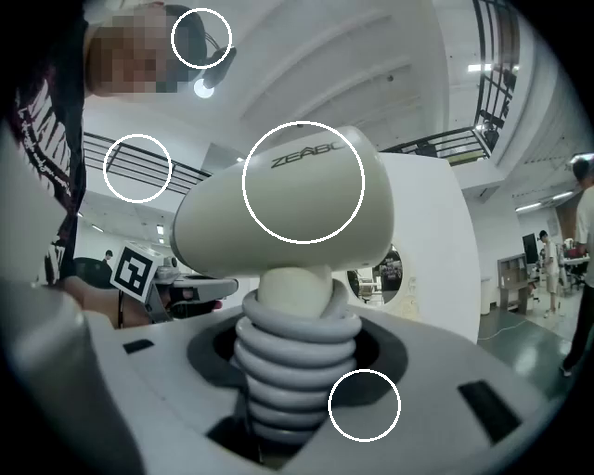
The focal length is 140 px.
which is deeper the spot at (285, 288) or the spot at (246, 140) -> spot at (246, 140)
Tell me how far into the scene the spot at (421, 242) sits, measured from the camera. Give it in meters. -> 0.797
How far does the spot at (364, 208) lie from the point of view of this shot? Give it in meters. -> 0.060
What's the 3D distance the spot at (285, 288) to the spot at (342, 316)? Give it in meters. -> 0.034
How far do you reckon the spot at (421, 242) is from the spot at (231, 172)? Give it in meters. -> 1.177
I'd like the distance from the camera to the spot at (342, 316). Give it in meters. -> 0.066
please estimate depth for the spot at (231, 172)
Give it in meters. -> 0.084
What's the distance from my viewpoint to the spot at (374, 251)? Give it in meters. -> 0.072
